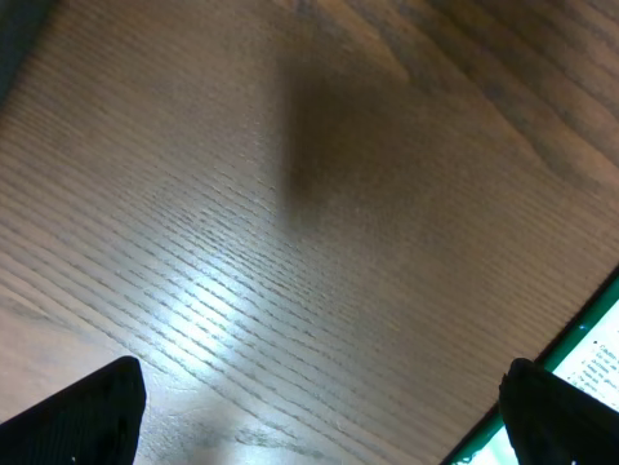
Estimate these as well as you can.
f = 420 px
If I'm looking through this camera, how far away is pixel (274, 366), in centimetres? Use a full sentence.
The z-distance from the camera to pixel (274, 366) is 21.2 cm.

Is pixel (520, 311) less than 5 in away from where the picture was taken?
no

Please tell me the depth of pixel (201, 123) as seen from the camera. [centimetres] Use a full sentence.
In this image, the depth of pixel (201, 123) is roughly 19.3 cm.

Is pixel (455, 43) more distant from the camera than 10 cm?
yes

